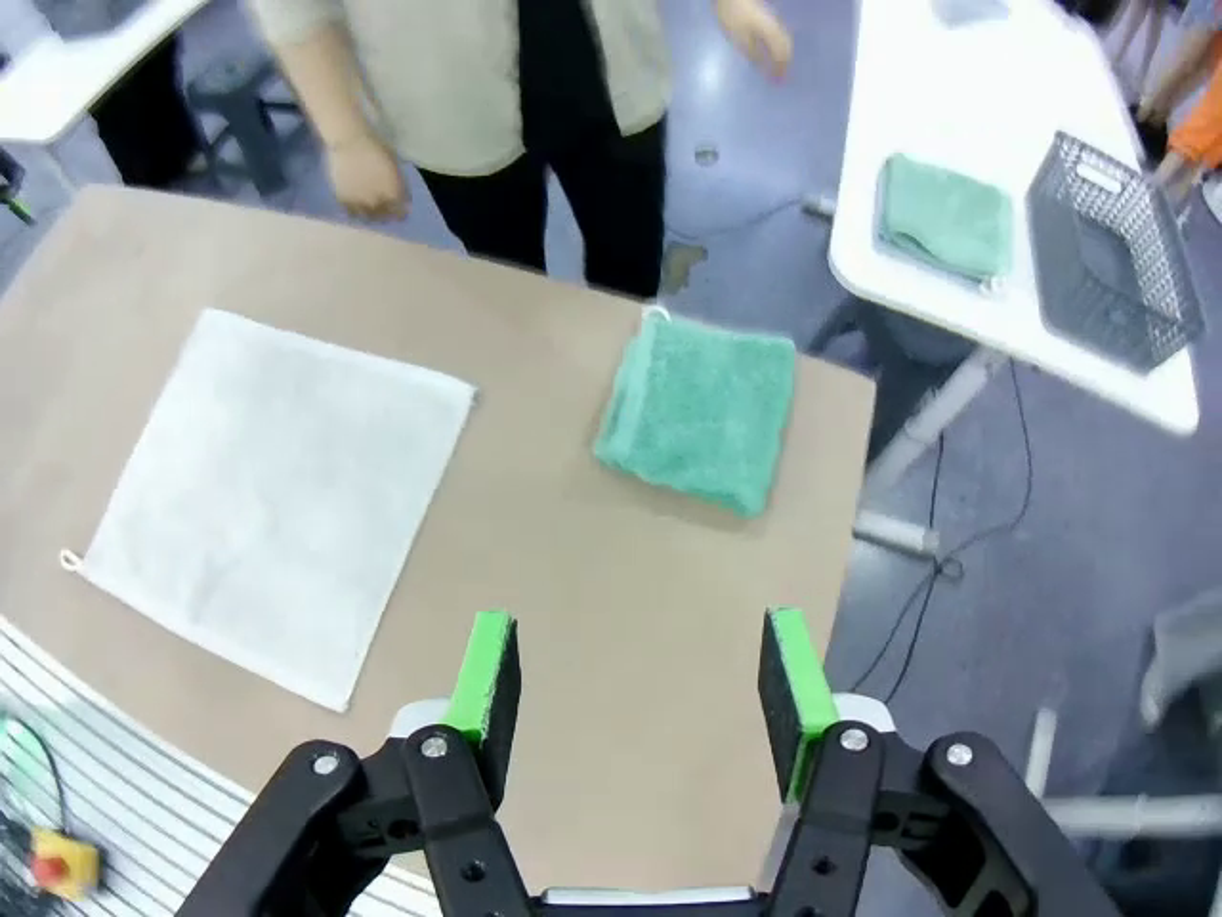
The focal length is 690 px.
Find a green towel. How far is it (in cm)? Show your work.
Position in the image: (697, 409)
Edges: (616, 380), (783, 433)
Span in the image = √((783 - 616)² + (433 - 380)²) = 175 px
True span ≈ 17.1 cm
Depth = focal length · true span / span in the image = 690 · 17.1 / 175 = 67.4 cm
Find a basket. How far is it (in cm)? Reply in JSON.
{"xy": [1117, 251], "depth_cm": 82.7}
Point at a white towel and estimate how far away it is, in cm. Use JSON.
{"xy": [277, 497], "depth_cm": 62.2}
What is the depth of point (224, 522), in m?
0.608
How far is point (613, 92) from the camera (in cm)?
74.2
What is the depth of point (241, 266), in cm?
73.2
